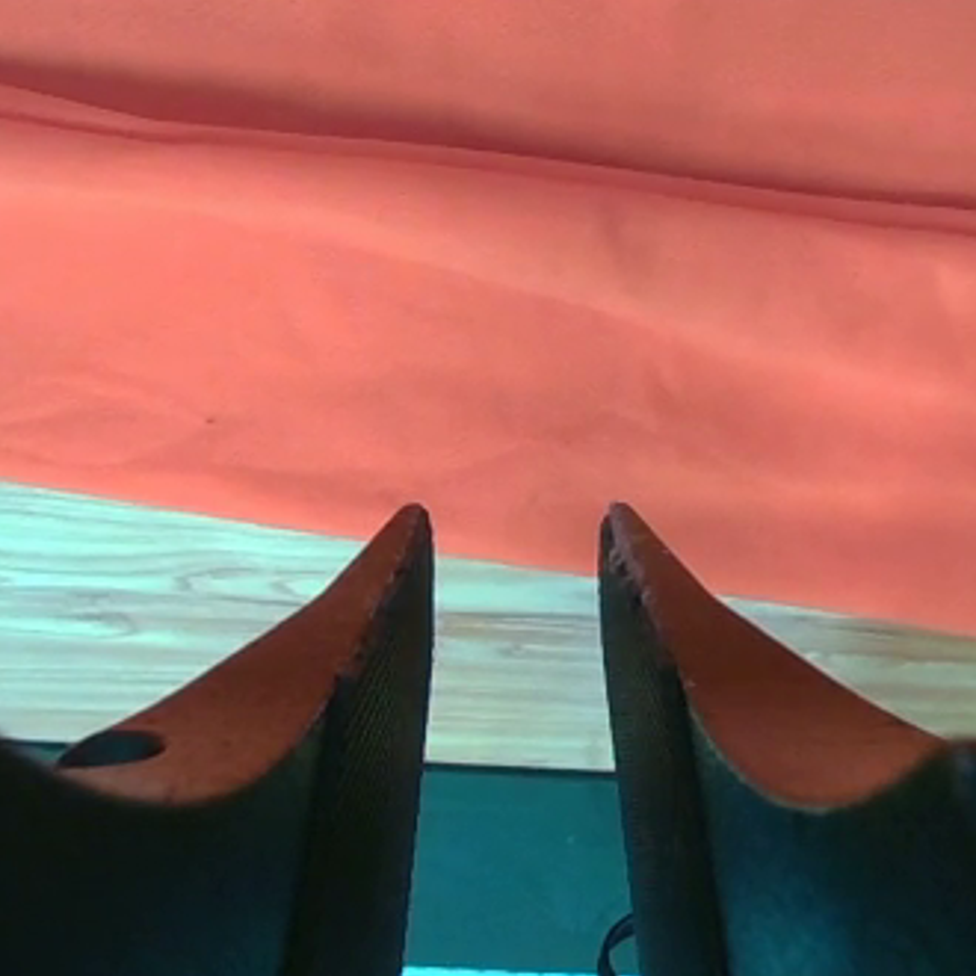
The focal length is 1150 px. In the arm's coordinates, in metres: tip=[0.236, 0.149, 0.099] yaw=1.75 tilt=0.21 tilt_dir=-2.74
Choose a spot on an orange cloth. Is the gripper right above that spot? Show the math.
Orange cloth: at (871, 128)
Spot straight below the gripper: (540, 225)
Gap right in the image ≈ 0.057 m
Gap up in the image ≈ 0.019 m
Image right, in the arm's axes = (cos(yaw), sin(yaw)) = (cos(1.75), sin(1.75)) = (-0.178, 0.984)
Image up, in the arm's axes = (-sin(yaw), cos(yaw)) = (-0.984, -0.178)
Move = gap right · image right + gap up · image up = 0.057 · (-0.178, 0.984) + 0.019 · (-0.984, -0.178) = (-0.029, 0.053) m
New position = tip + move = (0.236, 0.149) + (-0.029, 0.053) = (0.207, 0.202) m
Distance to move = √((-0.029)² + 0.053²) = 0.060 m
Lined up (within 0.02 m)? 0.060 ≥ 0.02, so no
